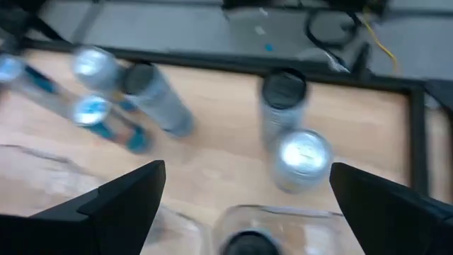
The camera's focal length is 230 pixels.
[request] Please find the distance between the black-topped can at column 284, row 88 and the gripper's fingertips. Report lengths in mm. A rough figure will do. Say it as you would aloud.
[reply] One hundred sixty-two millimetres
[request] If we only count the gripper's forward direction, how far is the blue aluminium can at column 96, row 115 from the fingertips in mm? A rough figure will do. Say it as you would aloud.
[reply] One hundred ninety-seven millimetres
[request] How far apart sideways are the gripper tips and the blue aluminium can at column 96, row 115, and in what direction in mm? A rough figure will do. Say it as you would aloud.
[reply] Left one hundred eighty-eight millimetres
